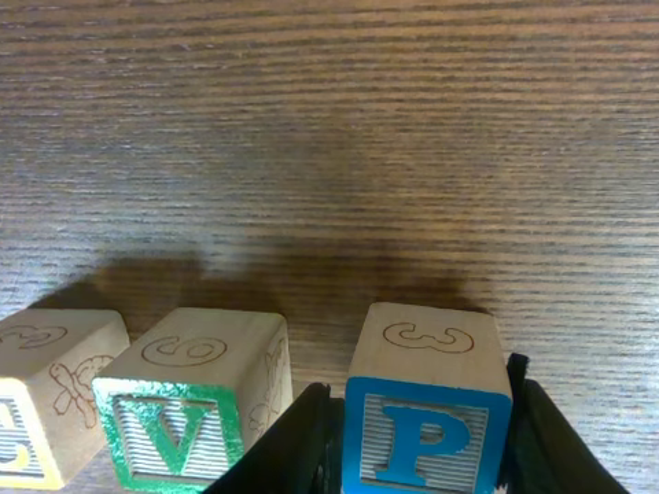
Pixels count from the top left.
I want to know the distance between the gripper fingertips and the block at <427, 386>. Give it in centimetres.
2.1
